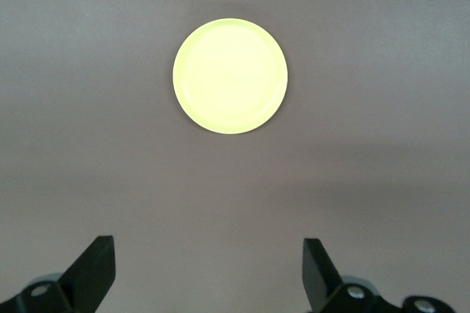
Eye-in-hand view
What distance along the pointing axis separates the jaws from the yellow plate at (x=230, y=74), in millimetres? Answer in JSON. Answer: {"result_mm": 378}
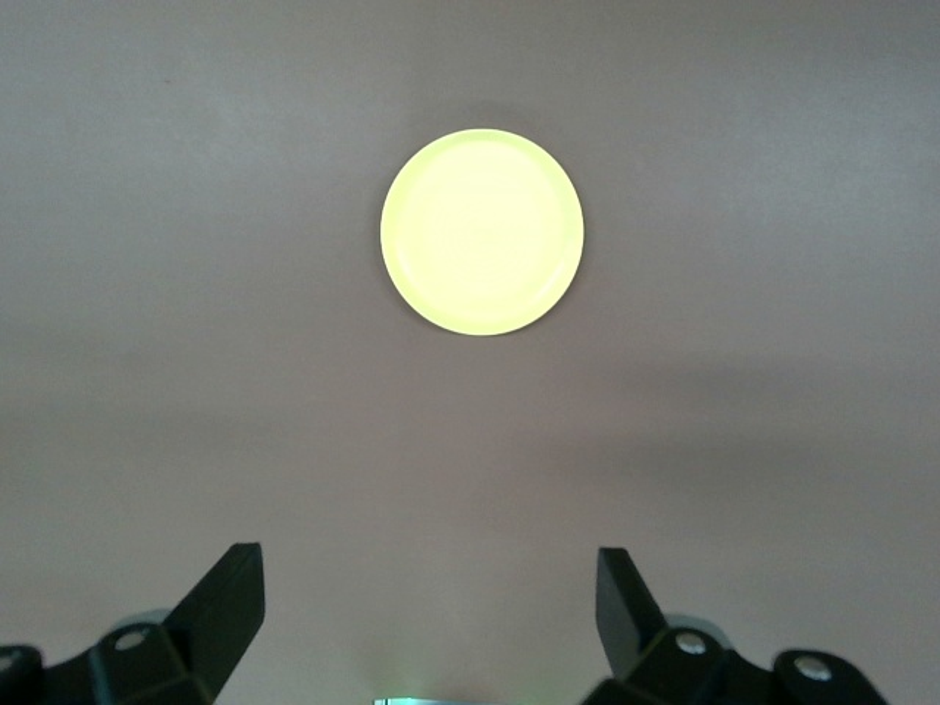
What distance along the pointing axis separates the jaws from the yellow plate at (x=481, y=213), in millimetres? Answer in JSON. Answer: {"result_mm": 380}
